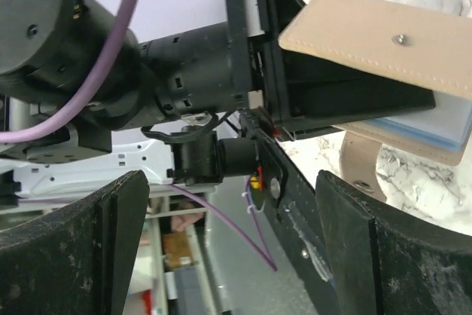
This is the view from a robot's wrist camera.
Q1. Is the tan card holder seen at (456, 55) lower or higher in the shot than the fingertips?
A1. higher

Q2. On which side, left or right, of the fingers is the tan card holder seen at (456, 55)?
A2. right

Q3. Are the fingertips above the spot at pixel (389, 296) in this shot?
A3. yes

